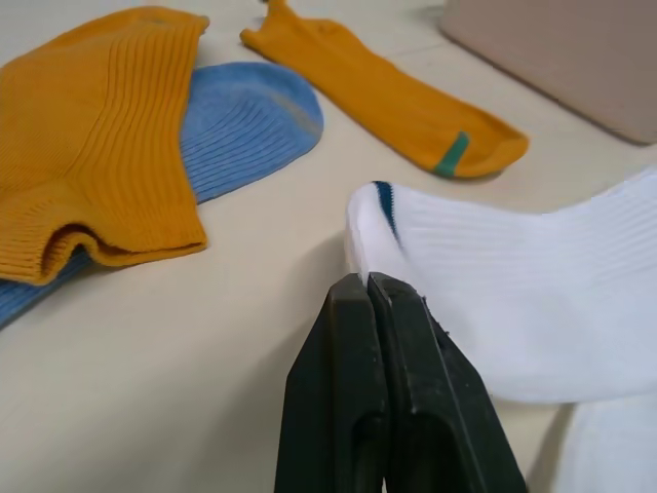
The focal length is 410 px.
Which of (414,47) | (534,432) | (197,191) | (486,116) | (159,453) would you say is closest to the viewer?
(159,453)

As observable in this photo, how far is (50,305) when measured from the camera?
0.122m

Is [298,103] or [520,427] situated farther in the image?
[298,103]

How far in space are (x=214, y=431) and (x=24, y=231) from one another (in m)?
0.076

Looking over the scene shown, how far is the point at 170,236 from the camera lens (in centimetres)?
14.2

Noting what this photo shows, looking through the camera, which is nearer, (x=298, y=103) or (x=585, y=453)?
(x=585, y=453)

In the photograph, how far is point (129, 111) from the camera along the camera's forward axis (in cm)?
17.8

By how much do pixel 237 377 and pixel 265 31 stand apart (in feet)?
0.794

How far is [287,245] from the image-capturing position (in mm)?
159

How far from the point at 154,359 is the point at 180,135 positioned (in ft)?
0.355

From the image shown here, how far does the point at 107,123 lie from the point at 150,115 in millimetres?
19

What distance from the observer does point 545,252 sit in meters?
0.170

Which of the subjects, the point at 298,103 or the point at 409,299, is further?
the point at 298,103

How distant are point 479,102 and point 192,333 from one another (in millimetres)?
264

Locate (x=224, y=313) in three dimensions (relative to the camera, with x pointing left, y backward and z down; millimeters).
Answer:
(34, -133, 22)

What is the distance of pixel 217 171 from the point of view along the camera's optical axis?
17.3 cm

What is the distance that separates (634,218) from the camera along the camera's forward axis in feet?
0.599

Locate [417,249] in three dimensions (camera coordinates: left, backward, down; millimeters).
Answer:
(-30, -140, 1)

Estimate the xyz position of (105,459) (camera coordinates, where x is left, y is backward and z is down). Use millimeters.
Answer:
(55, -99, 53)

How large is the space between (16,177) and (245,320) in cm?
9.3

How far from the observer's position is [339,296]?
3.03 inches

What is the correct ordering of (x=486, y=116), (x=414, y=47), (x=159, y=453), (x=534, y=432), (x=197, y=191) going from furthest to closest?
(x=414, y=47), (x=486, y=116), (x=197, y=191), (x=534, y=432), (x=159, y=453)

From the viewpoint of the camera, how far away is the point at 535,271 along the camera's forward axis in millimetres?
160
